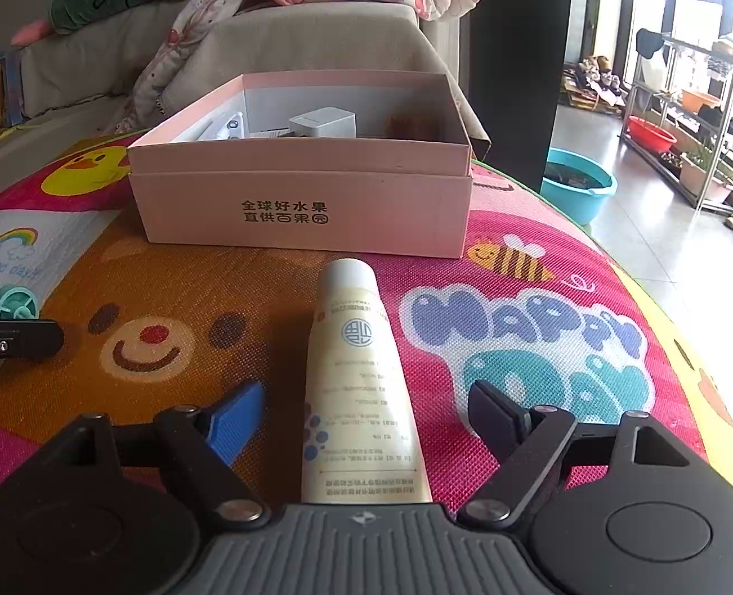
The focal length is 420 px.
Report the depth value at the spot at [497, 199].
about 29.3 cm

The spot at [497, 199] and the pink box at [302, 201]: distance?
about 15.3 cm

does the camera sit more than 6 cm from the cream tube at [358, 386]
yep

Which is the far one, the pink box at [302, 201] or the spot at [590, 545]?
the pink box at [302, 201]

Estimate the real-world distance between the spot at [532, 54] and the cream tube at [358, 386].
about 101.4 cm

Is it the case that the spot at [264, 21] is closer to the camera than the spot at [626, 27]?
yep

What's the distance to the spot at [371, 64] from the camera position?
about 41.6 cm

